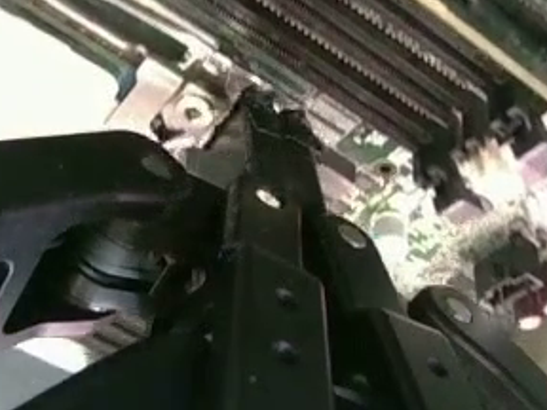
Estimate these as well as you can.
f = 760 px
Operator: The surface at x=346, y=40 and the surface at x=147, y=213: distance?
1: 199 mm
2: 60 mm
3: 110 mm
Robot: 2
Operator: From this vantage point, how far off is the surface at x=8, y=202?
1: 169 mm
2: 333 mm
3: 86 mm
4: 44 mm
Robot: 3
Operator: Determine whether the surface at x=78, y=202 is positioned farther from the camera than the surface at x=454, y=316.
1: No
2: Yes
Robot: 1
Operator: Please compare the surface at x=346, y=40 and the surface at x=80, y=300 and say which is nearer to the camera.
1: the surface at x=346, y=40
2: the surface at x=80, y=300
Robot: 2
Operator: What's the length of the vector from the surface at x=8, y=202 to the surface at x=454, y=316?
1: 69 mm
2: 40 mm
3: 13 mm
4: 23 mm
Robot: 1
